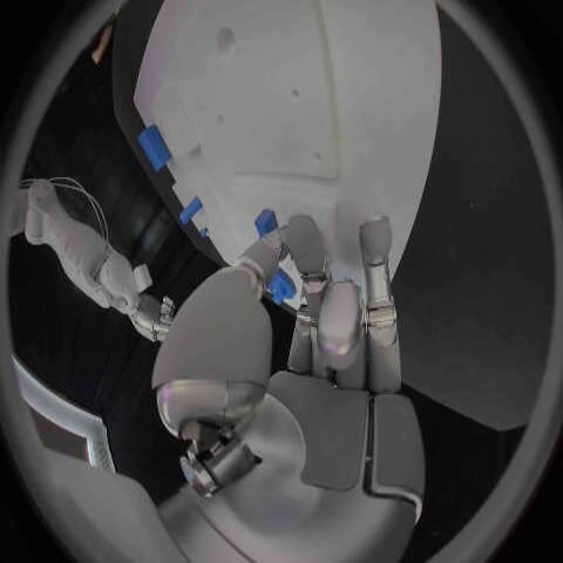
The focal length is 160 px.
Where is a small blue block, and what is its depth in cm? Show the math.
Pixel: (266, 222)
Edge pixels: (256, 227), (275, 216)
Size in the image = √((275 − 256)² + (227 − 216)²) = 22 px
Physical size ≈ 1.9 cm
Distance from the camera = focal length × physical size ÷ size in the image = 160 × 1.9 ÷ 22 = 13.8 cm
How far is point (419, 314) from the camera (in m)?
0.12
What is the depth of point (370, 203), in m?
0.09
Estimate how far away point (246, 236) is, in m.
0.23
